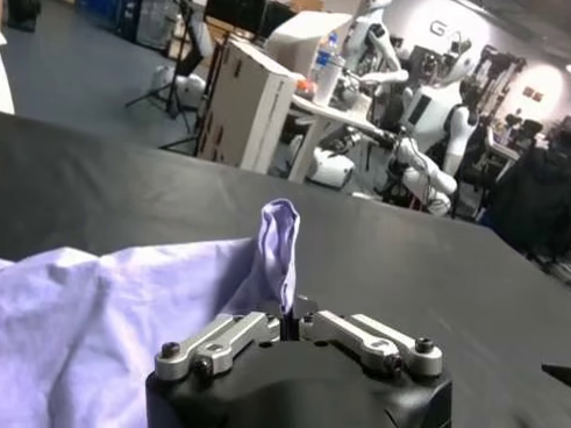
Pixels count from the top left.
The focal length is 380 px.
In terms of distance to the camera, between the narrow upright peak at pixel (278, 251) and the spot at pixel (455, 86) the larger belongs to the spot at pixel (455, 86).
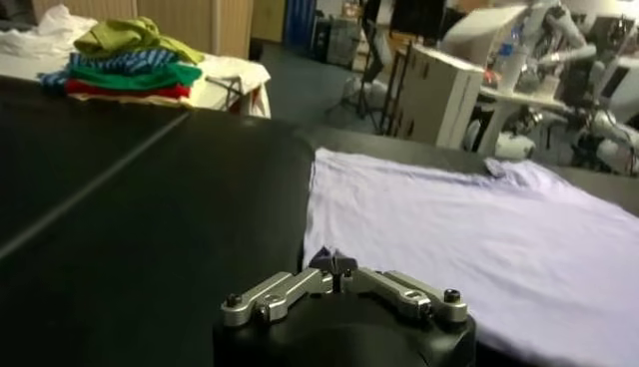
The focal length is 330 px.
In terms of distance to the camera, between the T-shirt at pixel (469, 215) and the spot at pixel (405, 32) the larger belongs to the spot at pixel (405, 32).
